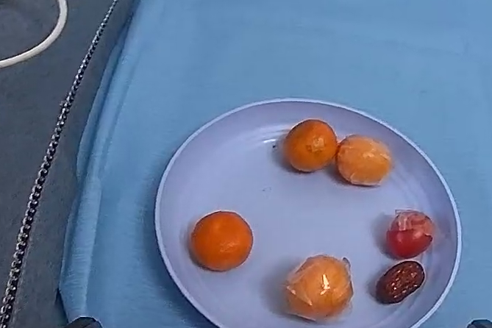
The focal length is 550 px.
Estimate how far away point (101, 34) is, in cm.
41.6
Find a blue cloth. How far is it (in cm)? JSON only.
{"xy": [485, 73], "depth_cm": 49.1}
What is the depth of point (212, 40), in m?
0.47
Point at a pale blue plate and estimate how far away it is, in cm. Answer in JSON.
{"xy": [228, 166], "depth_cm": 38.3}
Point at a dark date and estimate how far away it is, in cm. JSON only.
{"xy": [404, 279], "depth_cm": 33.2}
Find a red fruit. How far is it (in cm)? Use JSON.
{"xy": [412, 232], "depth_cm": 34.6}
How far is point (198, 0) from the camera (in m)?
0.51
